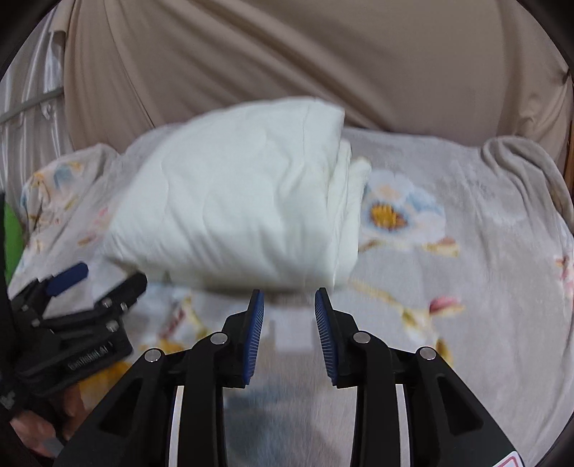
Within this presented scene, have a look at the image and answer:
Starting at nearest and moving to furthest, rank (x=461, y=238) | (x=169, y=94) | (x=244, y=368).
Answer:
1. (x=244, y=368)
2. (x=461, y=238)
3. (x=169, y=94)

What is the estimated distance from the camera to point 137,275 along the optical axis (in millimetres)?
132

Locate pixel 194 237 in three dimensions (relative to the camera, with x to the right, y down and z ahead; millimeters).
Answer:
(-66, -2, 144)

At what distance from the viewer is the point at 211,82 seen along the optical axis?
1.332 ft

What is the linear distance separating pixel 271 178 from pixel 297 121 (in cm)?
8.8

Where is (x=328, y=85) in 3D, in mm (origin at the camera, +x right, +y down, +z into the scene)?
(84, -335, 388)

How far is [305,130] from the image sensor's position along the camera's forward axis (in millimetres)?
193

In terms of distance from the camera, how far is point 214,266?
0.146 meters

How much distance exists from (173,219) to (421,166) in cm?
40.4

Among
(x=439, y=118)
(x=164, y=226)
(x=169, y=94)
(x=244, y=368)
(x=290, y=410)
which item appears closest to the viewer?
(x=244, y=368)

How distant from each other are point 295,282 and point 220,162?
11.4cm

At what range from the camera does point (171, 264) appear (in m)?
0.159

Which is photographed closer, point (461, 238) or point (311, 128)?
point (311, 128)

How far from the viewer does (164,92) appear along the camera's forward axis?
0.427 meters

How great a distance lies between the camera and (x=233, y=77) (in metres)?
0.390

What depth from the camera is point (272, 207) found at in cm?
14.3

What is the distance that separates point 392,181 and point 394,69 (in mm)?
273

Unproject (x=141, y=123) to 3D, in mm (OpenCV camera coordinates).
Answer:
(-460, -362, 501)

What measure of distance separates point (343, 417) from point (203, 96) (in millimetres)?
635

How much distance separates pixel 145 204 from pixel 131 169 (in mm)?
416

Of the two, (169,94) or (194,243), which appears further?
(169,94)

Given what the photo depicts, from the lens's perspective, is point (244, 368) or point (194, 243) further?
point (194, 243)

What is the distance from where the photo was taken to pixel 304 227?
12.9 centimetres
